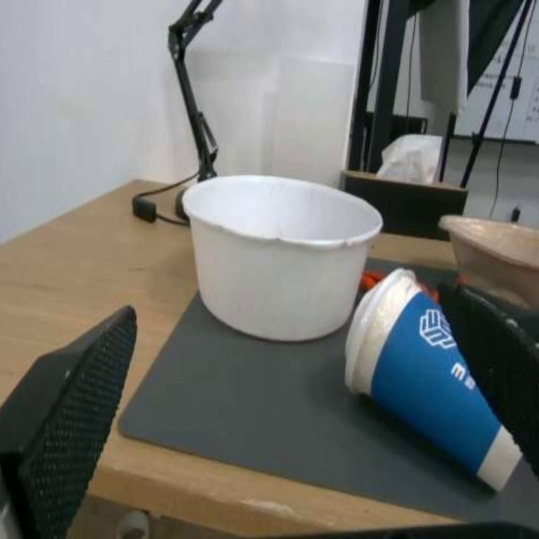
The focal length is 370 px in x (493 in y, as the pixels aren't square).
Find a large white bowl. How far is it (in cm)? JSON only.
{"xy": [283, 244], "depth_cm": 32.4}
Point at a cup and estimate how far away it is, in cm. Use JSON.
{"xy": [405, 361], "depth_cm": 25.5}
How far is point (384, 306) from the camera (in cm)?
27.0
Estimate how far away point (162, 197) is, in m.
0.79
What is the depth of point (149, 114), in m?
0.84
